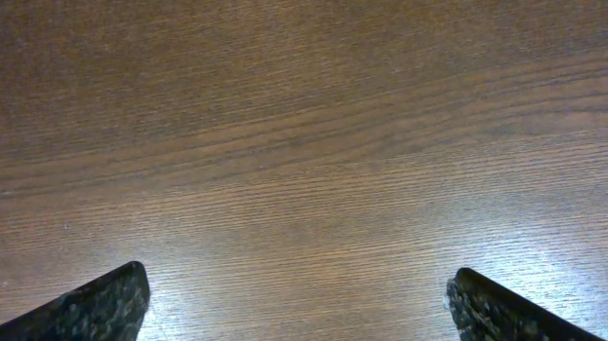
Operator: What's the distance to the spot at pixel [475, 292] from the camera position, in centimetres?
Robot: About 8.5 centimetres from the camera.
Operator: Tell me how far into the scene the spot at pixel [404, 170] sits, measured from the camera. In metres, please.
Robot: Depth: 0.196 metres.
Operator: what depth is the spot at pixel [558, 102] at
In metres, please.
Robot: Looks like 0.185 metres.
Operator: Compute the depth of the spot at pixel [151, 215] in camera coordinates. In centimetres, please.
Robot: The spot at pixel [151, 215] sits about 20.7 centimetres away.
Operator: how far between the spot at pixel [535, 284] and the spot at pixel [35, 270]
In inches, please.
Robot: My estimate is 13.2 inches.
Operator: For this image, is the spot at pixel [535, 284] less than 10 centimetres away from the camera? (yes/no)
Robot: no
